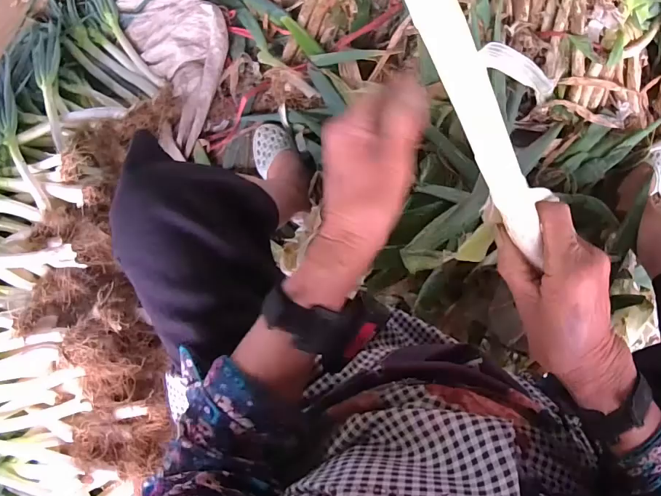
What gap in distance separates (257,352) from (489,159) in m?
0.205

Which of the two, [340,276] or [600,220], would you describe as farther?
[600,220]

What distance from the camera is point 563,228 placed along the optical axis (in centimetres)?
25.1

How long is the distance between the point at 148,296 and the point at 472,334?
1.355ft

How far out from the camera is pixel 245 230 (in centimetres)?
45.9

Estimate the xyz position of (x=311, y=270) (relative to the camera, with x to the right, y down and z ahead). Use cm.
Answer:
(-1.4, 1.5, 31.0)

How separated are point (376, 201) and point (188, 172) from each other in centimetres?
22.0

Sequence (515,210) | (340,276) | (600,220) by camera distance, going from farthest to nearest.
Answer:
(600,220), (340,276), (515,210)

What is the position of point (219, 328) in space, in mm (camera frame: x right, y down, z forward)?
(-105, 73, 404)

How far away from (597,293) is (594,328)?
0.027 metres

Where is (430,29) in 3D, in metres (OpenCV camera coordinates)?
(0.049, -0.118, 0.216)

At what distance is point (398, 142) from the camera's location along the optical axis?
0.303m

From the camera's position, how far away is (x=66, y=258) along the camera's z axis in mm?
607

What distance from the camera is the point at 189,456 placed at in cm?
30.2

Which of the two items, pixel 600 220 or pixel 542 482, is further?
pixel 600 220

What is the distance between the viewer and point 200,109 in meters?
0.895

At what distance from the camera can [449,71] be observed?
0.226 meters

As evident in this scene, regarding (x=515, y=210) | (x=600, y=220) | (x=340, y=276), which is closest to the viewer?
(x=515, y=210)

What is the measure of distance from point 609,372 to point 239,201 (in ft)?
1.214

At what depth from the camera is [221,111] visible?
36.49 inches

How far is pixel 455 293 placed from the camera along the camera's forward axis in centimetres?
58.0

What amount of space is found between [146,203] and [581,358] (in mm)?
396
